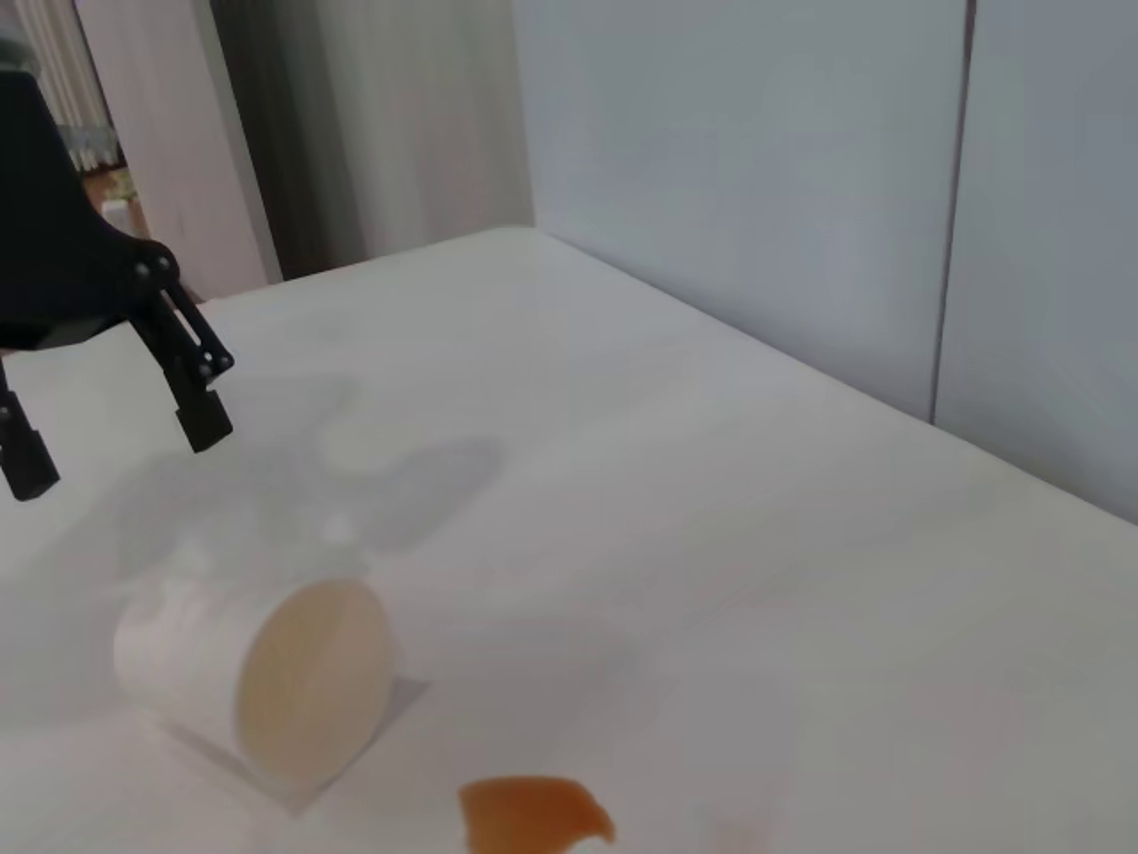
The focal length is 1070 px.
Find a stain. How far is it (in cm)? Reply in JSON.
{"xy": [516, 813], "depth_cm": 37.1}
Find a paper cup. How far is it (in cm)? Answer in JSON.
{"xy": [274, 671], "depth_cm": 36.3}
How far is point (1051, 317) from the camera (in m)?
0.506
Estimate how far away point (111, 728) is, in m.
0.420
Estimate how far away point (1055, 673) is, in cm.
41.6
